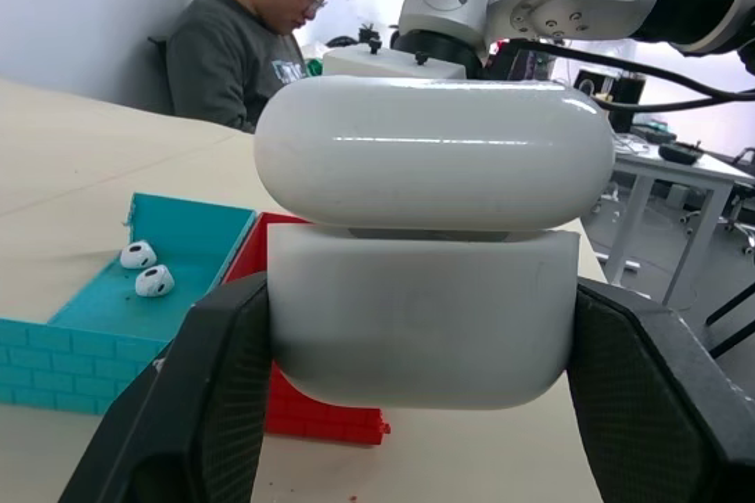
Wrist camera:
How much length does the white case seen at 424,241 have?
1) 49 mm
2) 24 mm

1)

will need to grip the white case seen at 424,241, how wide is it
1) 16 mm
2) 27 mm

2)

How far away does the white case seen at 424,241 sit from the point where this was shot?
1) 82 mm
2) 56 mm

1)

